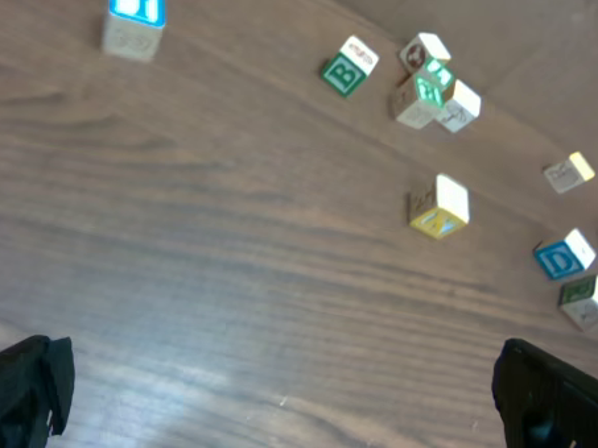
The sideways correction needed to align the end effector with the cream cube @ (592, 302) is twenty-six centimetres to the right.
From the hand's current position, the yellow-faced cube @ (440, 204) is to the right.
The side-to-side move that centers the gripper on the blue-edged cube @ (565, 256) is twenty-five centimetres to the right.
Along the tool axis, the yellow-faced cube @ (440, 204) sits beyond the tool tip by twenty centimetres.
